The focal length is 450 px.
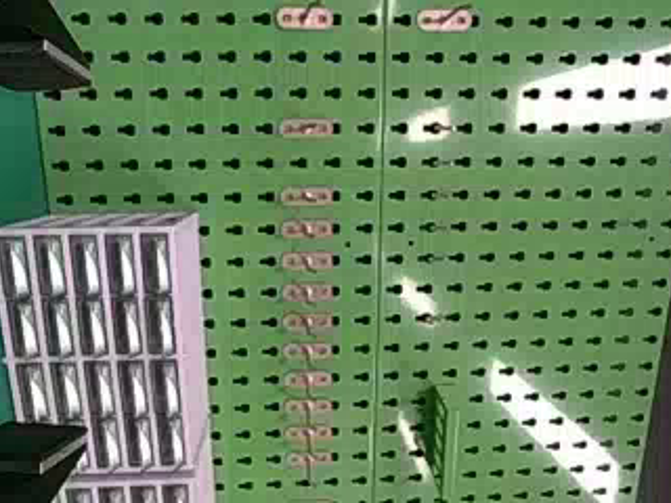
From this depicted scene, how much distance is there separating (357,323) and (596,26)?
0.566 meters

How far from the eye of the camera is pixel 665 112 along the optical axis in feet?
2.361

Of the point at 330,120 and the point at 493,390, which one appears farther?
the point at 493,390

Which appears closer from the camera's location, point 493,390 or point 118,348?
point 118,348

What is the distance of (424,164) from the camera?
0.713 meters

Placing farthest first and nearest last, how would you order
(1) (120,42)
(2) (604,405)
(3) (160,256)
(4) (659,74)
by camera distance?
(2) (604,405) → (4) (659,74) → (1) (120,42) → (3) (160,256)

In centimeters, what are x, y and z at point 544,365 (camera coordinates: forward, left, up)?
(78.5, -35.2, -19.4)

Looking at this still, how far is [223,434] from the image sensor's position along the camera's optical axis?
2.444ft

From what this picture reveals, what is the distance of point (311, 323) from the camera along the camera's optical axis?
723 mm

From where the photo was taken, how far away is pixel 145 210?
2.162 ft

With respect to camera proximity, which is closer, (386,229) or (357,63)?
(357,63)

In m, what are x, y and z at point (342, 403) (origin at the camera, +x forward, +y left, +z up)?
(0.758, -0.011, -0.255)

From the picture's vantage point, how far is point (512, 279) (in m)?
0.747

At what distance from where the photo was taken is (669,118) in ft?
2.368

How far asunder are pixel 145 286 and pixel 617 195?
0.724 meters

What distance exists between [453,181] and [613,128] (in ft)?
0.846

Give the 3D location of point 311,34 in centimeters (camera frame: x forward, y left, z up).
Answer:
(63.7, 3.5, 30.6)

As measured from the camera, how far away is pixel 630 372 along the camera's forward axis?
0.807 metres

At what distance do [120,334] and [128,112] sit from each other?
1.032 ft

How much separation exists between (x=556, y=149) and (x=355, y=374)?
472 millimetres

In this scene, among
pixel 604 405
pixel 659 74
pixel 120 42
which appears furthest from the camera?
pixel 604 405

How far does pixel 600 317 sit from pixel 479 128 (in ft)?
1.254

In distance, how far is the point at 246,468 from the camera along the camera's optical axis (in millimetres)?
762
